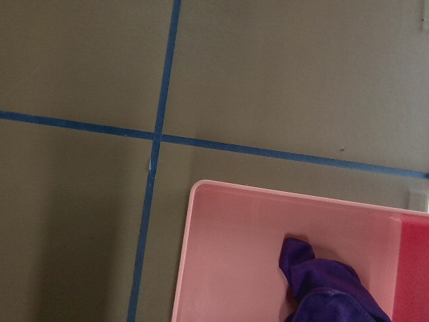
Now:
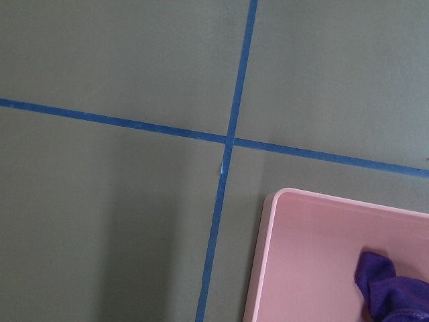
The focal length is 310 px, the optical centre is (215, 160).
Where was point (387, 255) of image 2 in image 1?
[307, 240]
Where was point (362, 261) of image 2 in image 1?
[284, 247]
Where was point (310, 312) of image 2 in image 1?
[239, 298]
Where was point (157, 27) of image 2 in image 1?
[80, 24]
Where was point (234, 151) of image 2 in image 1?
[162, 147]
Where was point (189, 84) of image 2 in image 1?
[114, 82]
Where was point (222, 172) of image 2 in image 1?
[150, 168]
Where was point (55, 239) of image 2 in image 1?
out of view
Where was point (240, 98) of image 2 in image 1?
[166, 96]
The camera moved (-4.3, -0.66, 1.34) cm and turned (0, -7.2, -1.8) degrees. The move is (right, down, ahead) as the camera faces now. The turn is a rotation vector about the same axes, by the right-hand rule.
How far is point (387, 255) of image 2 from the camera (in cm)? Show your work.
Same point in image 1: (307, 240)
Lens distortion: small
Without the rotation = (307, 240) rotated by (0, 7.2, 1.8) degrees = (349, 247)
Shift in x = 349 - 387 = -38 px
Pixels from centre = 349 - 215 = 134 px
Depth = (focal length * move right - pixels from centre * move ahead) / shift = (310 * (-4.3) - 134 * 1.34) / (-38) = (-1333 - 179.56) / (-38) = -1512.56 / (-38) = 39.8 cm
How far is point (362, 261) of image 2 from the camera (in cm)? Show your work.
Same point in image 1: (284, 247)
Lens distortion: small
Without the rotation = (284, 247) rotated by (0, 7.2, 1.8) degrees = (323, 253)
Shift in x = 323 - 362 = -39 px
Pixels from centre = 323 - 215 = 108 px
Depth = (focal length * move right - pixels from centre * move ahead) / shift = (310 * (-4.3) - 108 * 1.34) / (-39) = (-1333 - 144.72) / (-39) = -1477.72 / (-39) = 37.9 cm
